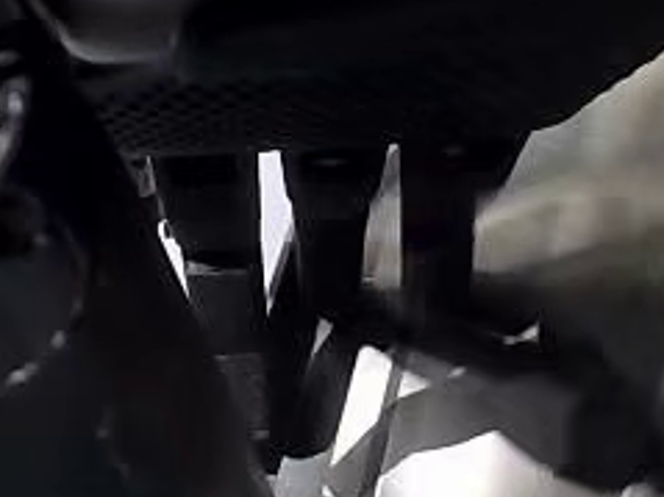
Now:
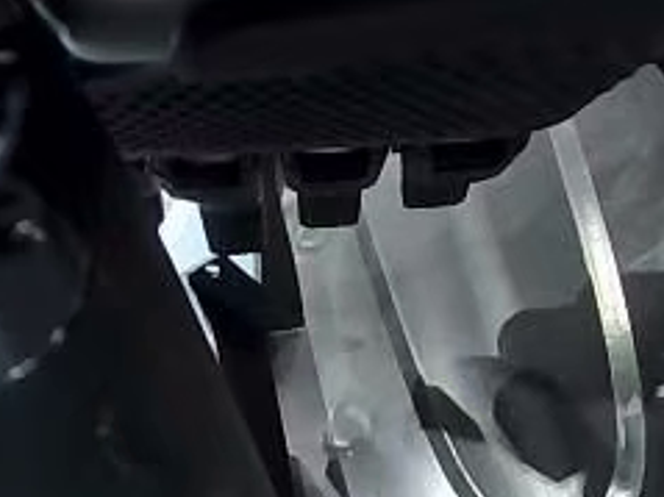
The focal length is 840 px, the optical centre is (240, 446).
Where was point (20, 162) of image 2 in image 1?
on the gripper
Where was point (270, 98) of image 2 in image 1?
on the gripper
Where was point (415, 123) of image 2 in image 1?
on the gripper
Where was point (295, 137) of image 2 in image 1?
on the gripper
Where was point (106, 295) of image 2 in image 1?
on the gripper
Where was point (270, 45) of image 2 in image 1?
on the gripper
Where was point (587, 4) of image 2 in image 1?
on the gripper
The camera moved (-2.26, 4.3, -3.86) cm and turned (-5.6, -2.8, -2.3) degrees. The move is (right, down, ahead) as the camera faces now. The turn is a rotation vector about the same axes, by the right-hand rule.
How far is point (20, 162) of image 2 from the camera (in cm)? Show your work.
In image 1: it moves with the camera, so can't triangulate
Depth by eye ≈ 5.0 cm
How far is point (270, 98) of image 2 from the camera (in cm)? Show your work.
In image 1: it moves with the camera, so can't triangulate
Depth by eye ≈ 6.2 cm
